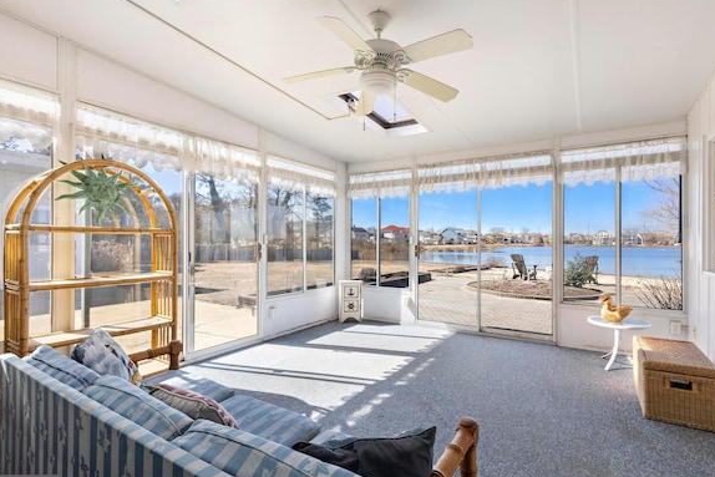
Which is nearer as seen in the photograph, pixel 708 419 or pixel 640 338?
pixel 708 419

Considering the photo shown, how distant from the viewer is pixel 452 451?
119cm

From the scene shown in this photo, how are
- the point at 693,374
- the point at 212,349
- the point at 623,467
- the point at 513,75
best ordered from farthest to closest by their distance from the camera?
the point at 212,349, the point at 513,75, the point at 693,374, the point at 623,467

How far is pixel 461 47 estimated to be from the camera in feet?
6.51

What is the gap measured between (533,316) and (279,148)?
433 centimetres

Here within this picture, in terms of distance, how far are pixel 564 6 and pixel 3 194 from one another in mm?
4012

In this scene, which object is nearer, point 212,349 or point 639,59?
point 639,59

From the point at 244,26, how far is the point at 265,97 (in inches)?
47.1

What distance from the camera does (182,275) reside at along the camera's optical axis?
3.84 m

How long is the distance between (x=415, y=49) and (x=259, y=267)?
333 centimetres

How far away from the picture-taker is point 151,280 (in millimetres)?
3207

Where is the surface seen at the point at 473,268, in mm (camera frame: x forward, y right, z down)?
(5081, 1639, 419)

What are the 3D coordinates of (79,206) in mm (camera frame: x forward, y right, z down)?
(3114, -2274, -266)

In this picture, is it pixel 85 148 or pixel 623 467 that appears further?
pixel 85 148

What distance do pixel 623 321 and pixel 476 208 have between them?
2.22 metres

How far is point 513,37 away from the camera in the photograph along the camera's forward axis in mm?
2512

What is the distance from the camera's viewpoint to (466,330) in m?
4.98

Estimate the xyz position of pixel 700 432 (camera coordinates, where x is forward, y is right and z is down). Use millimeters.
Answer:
(2343, 2282, 1291)

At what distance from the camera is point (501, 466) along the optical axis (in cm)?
206

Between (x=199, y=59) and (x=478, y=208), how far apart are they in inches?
147

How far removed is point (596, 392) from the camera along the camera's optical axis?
2.98 meters

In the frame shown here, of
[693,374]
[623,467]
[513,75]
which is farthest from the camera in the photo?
[513,75]

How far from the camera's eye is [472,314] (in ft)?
17.5
